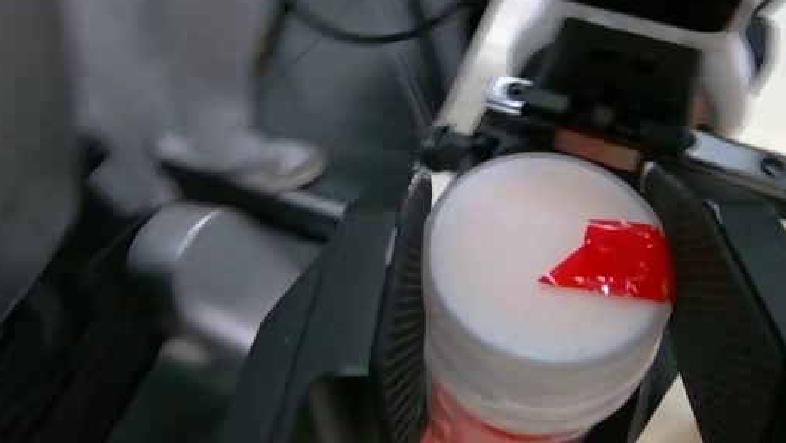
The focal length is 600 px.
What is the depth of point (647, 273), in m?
0.083
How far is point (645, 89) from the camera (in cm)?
13.1
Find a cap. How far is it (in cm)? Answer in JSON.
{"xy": [544, 281], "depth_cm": 8.3}
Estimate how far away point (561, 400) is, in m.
0.086
